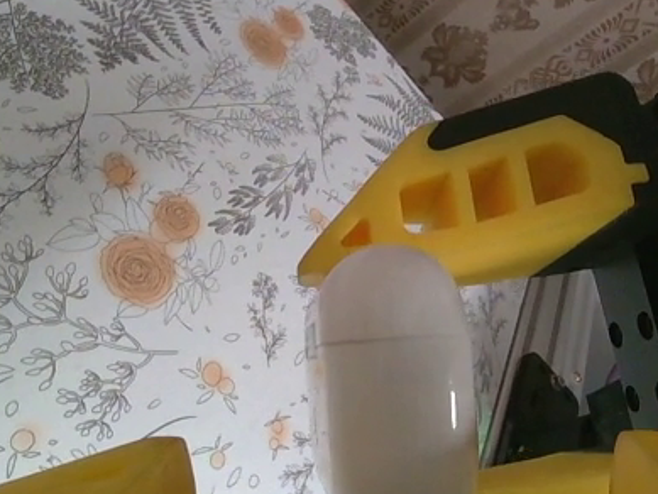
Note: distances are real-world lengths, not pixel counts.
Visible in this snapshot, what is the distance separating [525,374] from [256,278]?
0.801 ft

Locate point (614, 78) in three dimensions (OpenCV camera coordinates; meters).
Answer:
(0.053, -0.031, 0.116)

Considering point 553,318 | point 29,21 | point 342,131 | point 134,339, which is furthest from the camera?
point 553,318

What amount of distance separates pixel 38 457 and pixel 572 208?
251 mm

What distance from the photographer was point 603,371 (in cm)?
61.6

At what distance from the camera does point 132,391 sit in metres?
0.319

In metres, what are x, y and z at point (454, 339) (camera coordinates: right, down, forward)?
(0.018, 0.013, 0.091)

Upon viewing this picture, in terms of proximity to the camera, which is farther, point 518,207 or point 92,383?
point 92,383

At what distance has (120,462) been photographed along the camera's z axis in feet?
0.298

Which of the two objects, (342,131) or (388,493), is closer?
(388,493)

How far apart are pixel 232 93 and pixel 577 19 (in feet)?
1.077

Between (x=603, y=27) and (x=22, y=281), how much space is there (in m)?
0.503

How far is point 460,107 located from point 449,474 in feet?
2.016

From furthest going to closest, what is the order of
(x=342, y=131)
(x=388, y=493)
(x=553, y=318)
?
(x=553, y=318) > (x=342, y=131) > (x=388, y=493)

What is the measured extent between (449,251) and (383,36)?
22.74 inches

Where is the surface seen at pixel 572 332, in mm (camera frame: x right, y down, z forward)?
(230, 81, 606)

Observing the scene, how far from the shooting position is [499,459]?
458 mm

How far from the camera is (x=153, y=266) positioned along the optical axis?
1.153 feet

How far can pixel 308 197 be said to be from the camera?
449 millimetres

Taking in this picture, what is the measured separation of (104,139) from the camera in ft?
1.192

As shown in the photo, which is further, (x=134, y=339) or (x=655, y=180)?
(x=134, y=339)

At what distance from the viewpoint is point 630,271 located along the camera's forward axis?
0.490 feet

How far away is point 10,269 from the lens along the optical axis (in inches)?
12.01
